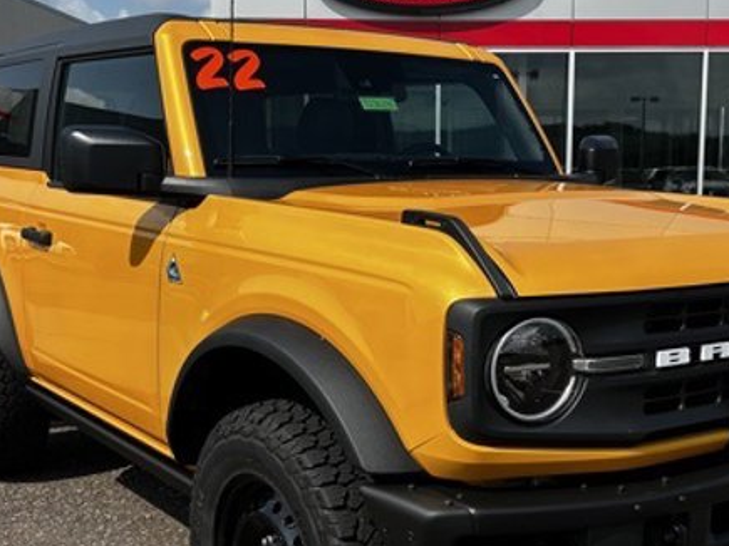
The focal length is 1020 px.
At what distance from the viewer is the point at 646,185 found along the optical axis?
45.2 feet

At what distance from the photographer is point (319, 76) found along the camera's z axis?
370cm

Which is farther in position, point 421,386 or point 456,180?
point 456,180

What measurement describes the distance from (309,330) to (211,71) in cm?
127

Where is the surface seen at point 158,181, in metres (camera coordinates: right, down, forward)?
(-0.65, -0.29, 3.26)

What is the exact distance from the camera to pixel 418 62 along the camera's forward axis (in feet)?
13.1

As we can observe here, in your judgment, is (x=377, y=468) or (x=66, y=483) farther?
(x=66, y=483)

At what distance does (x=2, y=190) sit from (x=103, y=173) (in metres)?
1.76

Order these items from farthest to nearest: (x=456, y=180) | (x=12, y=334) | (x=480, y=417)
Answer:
(x=12, y=334), (x=456, y=180), (x=480, y=417)

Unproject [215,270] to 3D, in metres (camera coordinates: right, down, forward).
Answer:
(-0.43, -0.01, 2.98)

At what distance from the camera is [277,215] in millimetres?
2817

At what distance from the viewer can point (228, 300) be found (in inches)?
114

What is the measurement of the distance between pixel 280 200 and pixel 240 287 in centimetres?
35

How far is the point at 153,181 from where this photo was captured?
3261 millimetres

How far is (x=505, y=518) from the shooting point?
219cm

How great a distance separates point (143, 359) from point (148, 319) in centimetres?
14

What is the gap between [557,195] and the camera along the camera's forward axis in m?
3.37

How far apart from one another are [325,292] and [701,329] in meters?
0.92

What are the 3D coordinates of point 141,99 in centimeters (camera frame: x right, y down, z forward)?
(-78, -61, 365)

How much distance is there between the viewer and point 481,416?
2.17 metres

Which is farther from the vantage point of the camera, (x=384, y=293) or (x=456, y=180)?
(x=456, y=180)

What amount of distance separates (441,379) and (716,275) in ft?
2.54

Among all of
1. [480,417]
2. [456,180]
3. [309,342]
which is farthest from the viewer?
[456,180]
